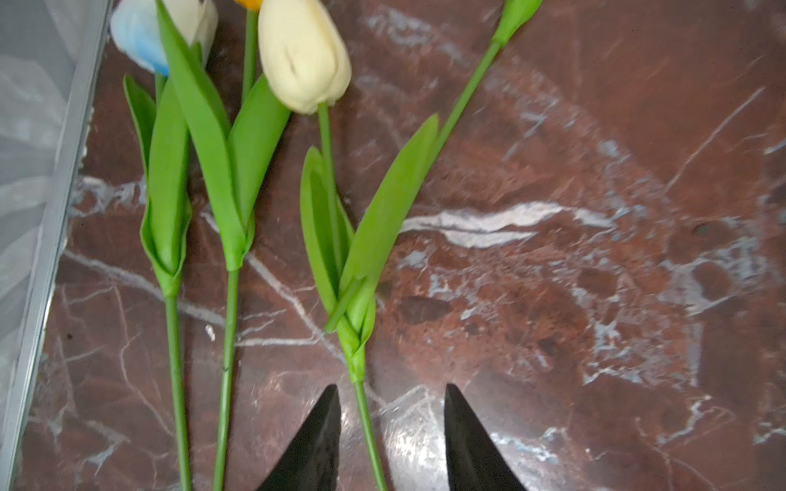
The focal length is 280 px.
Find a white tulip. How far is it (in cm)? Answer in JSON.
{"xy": [304, 55], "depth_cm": 11.5}
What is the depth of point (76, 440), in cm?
16.9
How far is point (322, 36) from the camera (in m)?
0.115
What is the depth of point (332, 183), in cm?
13.4
